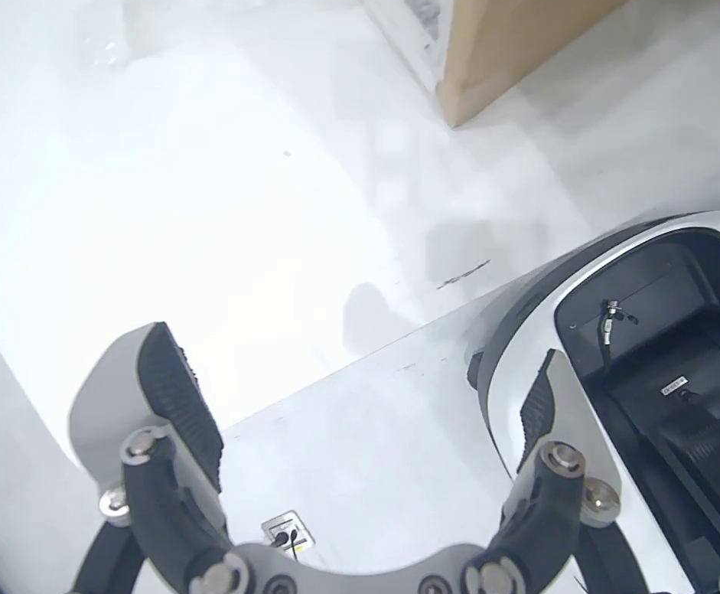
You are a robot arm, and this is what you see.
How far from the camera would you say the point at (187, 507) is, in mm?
70 millimeters.
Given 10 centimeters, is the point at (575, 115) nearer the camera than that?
No.
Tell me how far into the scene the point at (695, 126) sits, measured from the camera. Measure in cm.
21.2 centimeters.
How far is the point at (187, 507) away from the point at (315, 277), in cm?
19.1 centimeters.
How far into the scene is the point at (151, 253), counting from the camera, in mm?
266 millimeters.
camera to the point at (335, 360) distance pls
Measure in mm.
256 millimeters.
